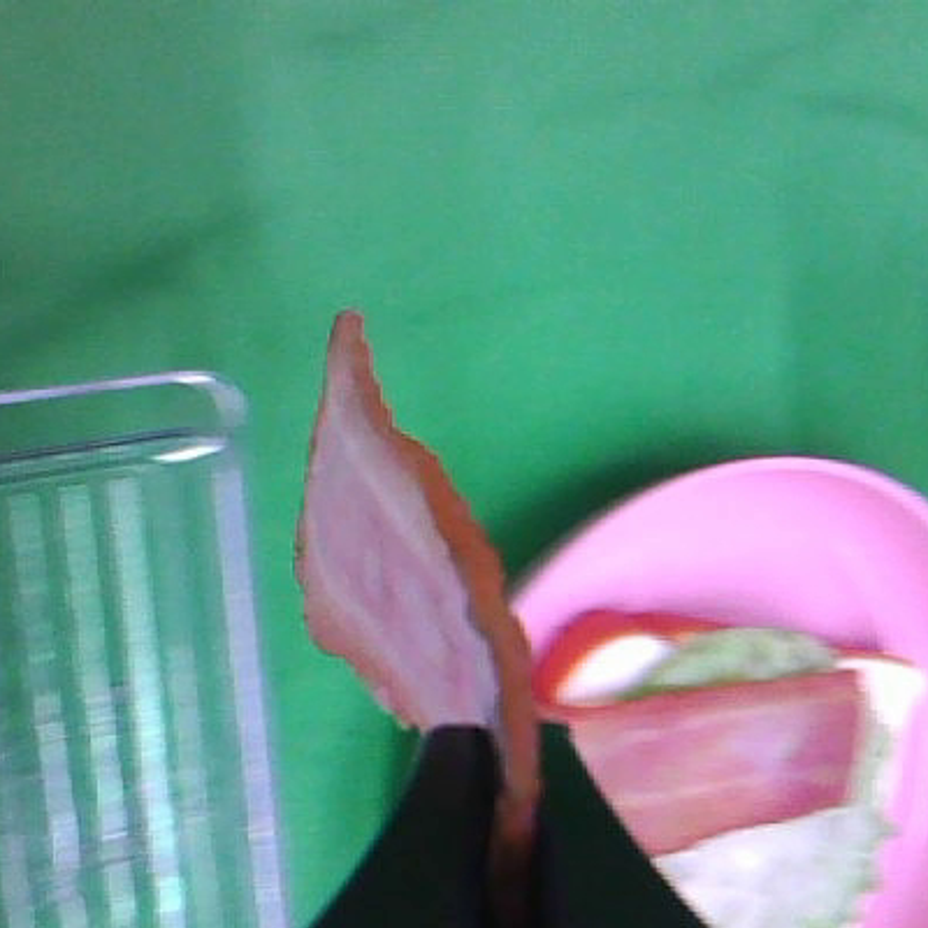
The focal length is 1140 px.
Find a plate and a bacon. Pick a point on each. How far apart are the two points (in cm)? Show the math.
Plate: at (822, 546), depth ≈ 35.1 cm
Bacon: at (692, 764), depth ≈ 31.0 cm
Difference across the image ≈ 7.4 cm
Depth difference = 35.1 - 31.0 = 4.1 cm
Total distance = √(difference across the image² + depth difference²) = √(7.4² + 4.1²) = 8.5 cm
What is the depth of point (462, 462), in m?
0.311
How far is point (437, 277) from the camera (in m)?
0.305
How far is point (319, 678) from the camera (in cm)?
29.6
